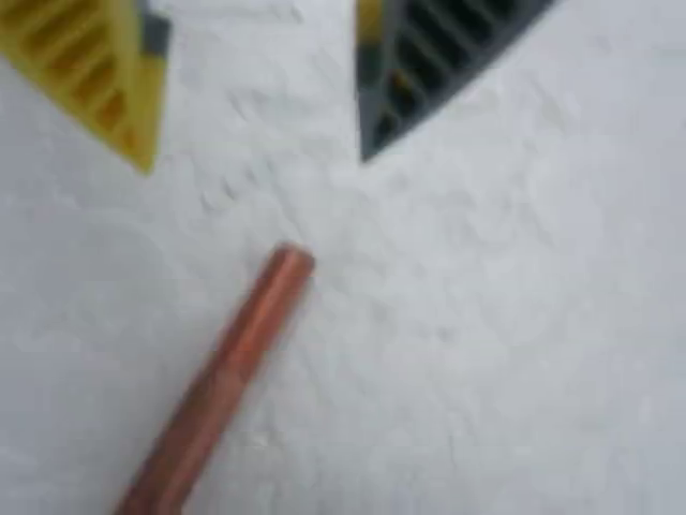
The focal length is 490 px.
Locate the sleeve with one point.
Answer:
(220,376)

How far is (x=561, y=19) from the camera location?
171 mm

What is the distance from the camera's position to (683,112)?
0.553ft

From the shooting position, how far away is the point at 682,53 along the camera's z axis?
165mm

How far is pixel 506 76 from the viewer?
177 mm
